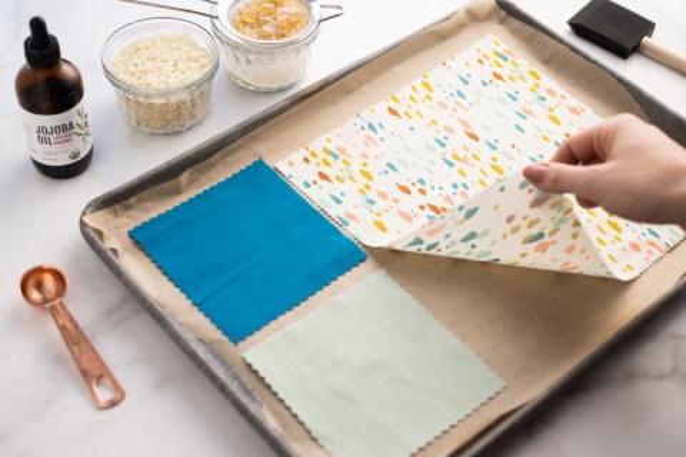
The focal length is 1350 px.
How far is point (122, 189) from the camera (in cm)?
80.7
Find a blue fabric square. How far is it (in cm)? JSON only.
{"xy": [247, 249], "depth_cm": 80.1}
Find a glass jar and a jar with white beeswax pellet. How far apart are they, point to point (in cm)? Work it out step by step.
Glass jar: pixel (162, 99), depth ≈ 83.5 cm
Jar with white beeswax pellet: pixel (162, 72), depth ≈ 84.3 cm
Offset in the image plane ≈ 1.8 cm
Depth offset = 84.3 - 83.5 = 0.8 cm
Total distance = √(offset in the image plane² + depth offset²) = √(1.8² + 0.8²) = 2.0 cm
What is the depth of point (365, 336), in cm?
76.4
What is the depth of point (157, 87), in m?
0.833
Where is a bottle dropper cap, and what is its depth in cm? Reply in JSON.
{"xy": [40, 46], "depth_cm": 75.2}
